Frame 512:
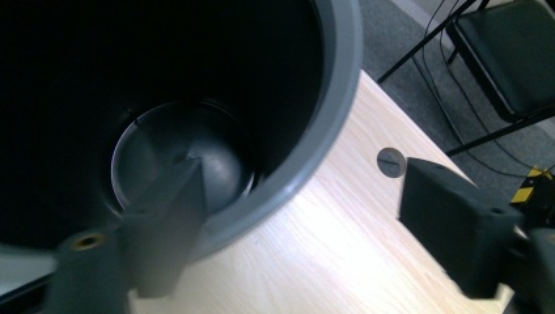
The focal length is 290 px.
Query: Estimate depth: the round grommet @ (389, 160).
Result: About 45.1 cm.
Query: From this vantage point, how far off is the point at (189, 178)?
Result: About 8.5 cm.
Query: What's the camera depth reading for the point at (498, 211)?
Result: About 6.7 cm.
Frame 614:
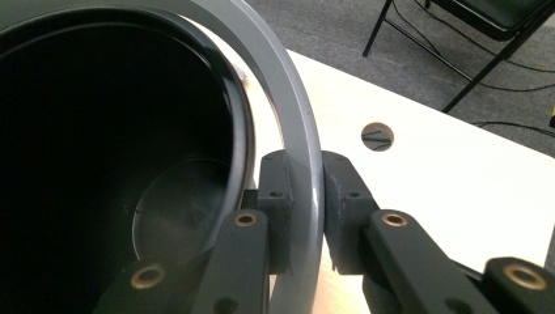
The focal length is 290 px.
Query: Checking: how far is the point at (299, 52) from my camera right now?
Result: About 131.8 cm.
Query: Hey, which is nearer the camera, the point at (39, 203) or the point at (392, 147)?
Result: The point at (39, 203).
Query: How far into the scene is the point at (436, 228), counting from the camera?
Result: About 38.4 cm.
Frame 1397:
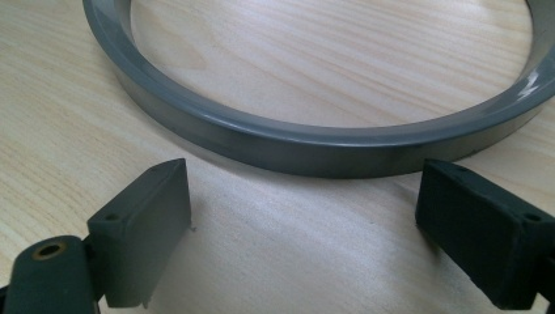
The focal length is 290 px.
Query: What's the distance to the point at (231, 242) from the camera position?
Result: About 9.8 cm.
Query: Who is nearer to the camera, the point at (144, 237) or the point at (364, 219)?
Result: The point at (144, 237).
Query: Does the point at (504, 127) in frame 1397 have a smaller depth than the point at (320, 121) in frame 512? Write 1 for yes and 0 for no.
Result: 1
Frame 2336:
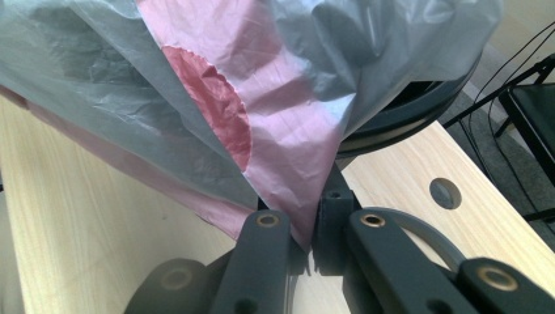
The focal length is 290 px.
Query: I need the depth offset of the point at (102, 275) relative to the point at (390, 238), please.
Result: About 23.9 cm.
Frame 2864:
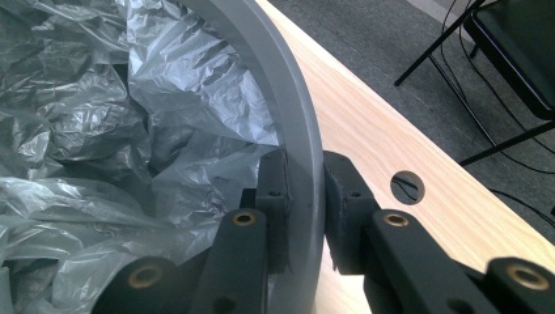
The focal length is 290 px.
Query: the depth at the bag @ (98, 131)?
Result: About 18.5 cm.
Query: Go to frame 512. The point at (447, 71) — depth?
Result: About 137.9 cm.
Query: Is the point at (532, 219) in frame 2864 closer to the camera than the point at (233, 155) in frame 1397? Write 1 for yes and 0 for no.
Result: 0
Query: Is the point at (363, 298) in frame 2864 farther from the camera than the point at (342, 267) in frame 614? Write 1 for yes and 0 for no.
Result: 1
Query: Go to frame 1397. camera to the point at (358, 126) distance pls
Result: About 12.1 cm.
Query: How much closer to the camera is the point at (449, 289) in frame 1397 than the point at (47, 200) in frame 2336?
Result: 23.9 cm.
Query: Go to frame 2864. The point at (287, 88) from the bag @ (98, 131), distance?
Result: About 14.5 cm.
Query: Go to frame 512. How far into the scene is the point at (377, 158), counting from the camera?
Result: About 44.3 cm.
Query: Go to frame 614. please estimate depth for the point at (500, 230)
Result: About 37.5 cm.
